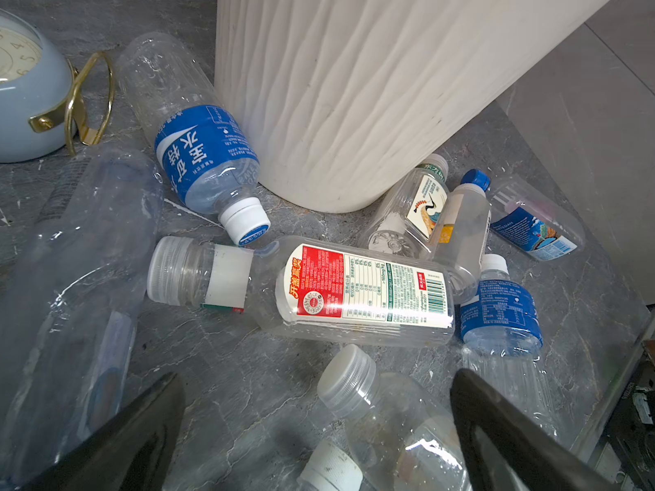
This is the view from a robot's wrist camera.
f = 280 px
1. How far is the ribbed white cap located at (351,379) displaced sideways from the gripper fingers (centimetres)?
Right: 2.1 centimetres
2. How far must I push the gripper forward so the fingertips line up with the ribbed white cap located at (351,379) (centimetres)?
5.2 centimetres
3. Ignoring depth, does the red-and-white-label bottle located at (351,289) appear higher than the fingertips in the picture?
Yes
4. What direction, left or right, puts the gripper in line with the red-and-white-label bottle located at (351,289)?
Right
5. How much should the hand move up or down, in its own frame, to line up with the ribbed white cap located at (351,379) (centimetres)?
Down: 6.3 centimetres
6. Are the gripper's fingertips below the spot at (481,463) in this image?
No
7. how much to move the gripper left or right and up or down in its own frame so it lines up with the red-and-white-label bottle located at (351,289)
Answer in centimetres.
Right: 2.2 centimetres, down: 2.2 centimetres
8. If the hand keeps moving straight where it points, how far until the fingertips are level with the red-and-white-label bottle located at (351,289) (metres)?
0.082 metres
